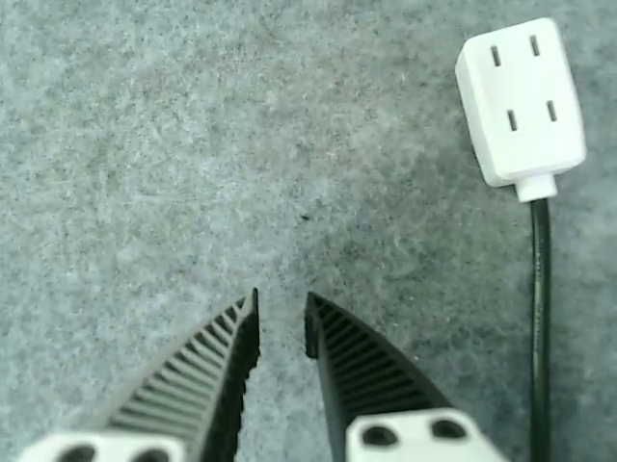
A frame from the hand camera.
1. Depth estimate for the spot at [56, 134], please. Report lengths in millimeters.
193 millimeters
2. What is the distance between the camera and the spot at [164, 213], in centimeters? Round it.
18 centimeters
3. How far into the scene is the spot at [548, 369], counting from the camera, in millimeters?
141 millimeters
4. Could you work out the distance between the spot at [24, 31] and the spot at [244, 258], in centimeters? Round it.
16 centimeters
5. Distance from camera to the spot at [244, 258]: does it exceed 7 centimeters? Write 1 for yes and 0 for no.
1
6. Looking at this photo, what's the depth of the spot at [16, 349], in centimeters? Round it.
18 centimeters
